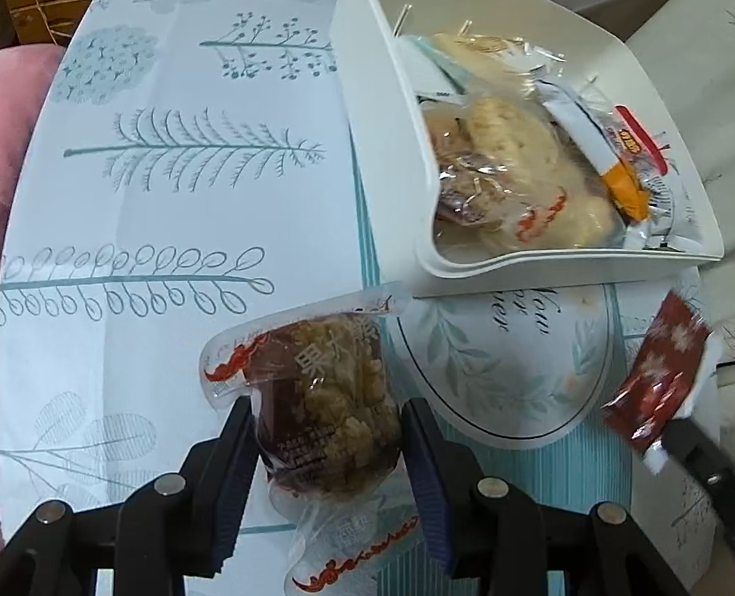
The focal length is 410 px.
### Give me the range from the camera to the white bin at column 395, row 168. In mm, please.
About 189mm.

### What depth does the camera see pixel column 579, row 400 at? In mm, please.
264mm, roughly.

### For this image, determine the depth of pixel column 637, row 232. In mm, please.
Its depth is about 257mm.

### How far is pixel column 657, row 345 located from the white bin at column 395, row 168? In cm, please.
It comes to 16.2cm.

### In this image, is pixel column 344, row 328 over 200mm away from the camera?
No

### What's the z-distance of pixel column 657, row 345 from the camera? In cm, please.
Depth: 17.3cm.

